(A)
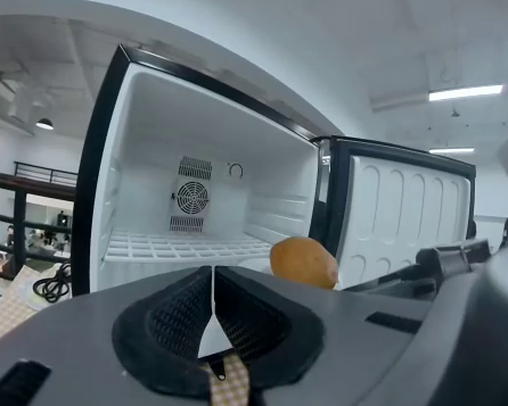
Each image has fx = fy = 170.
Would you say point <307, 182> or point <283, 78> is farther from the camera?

Probably point <283, 78>.

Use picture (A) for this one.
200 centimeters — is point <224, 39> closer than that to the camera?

Yes.

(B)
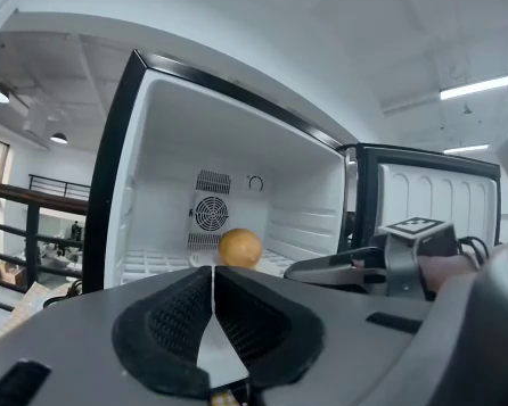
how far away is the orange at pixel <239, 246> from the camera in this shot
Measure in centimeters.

It's 26.2 centimeters away.

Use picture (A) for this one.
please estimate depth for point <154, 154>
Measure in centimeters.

32.7 centimeters from the camera.

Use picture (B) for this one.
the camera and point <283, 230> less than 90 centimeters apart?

Yes.

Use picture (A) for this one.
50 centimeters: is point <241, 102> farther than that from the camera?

No.

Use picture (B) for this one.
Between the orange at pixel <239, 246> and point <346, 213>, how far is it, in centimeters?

I'd say 23.0 centimeters.

